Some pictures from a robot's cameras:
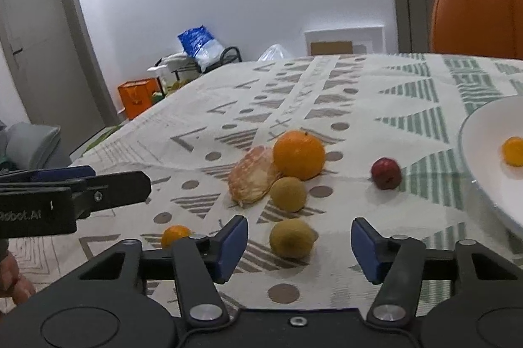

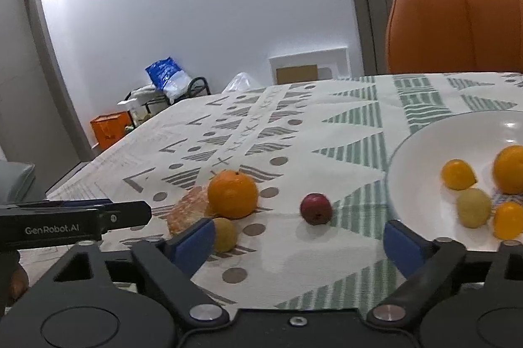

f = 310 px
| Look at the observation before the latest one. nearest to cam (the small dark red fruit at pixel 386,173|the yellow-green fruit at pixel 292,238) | the yellow-green fruit |
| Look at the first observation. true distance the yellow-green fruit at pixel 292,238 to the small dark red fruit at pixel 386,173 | 8.7 centimetres |
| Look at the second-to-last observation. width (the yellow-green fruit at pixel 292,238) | 2.7 centimetres |
